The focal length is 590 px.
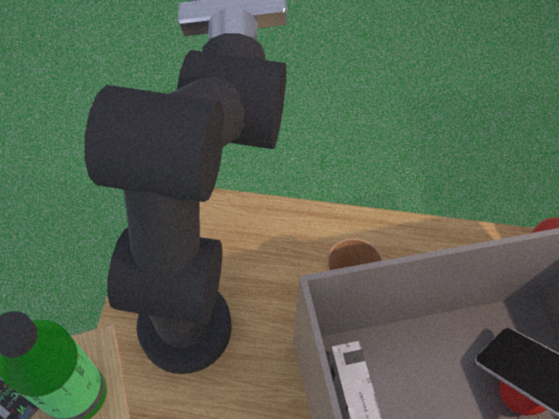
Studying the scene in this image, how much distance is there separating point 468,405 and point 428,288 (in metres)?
0.18

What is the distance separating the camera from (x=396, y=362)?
873mm

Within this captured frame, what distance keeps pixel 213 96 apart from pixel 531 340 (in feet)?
1.81

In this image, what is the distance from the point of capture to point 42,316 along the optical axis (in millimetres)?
1561

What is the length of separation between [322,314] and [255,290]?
0.509 feet

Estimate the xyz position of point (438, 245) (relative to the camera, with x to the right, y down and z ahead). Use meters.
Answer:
(0.264, 0.060, 0.981)

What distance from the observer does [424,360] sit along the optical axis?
876 mm

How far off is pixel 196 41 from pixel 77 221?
0.80 metres

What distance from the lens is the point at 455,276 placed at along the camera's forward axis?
0.79m

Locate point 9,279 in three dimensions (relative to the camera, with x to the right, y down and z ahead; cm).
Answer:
(-73.5, 19.1, 161.4)

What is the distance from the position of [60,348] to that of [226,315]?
43.4 cm

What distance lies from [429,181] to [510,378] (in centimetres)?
106.8

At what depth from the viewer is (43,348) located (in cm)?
43.7

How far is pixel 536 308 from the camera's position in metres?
0.92

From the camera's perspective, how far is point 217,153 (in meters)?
0.63

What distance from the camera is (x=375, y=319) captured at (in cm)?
87.7

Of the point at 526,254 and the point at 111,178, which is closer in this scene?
the point at 111,178

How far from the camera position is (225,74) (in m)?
0.67

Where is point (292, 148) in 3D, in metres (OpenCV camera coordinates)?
(0.041, -0.193, 1.864)
